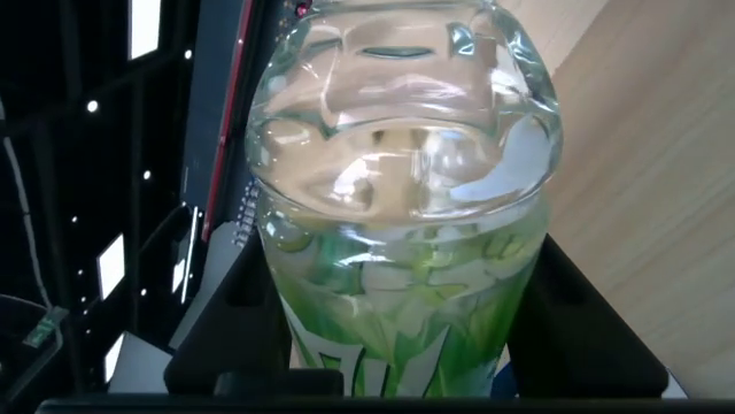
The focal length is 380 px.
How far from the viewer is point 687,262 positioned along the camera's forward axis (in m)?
0.195

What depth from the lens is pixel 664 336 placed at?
198 millimetres

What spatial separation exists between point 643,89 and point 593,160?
5.8 centimetres

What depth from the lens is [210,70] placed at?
1810 mm

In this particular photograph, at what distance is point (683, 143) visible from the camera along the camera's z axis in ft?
0.734

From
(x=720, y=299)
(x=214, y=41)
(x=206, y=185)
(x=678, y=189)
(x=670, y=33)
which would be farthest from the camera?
(x=206, y=185)

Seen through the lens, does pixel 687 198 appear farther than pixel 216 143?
No

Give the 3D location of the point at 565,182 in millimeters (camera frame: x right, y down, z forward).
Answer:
(170, -19, 316)

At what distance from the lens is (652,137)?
24.6 centimetres

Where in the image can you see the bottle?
(401, 230)

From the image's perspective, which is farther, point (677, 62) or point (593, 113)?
point (593, 113)

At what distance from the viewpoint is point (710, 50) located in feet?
0.758

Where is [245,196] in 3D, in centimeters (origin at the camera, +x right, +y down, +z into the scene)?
(-66.7, -4.9, 212.5)

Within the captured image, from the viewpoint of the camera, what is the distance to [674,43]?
25.9 centimetres

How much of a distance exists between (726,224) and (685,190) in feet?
0.107

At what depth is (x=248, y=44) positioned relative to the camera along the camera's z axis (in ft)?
5.635

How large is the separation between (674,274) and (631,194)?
6.5 centimetres

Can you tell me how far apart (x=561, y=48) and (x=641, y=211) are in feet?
0.682
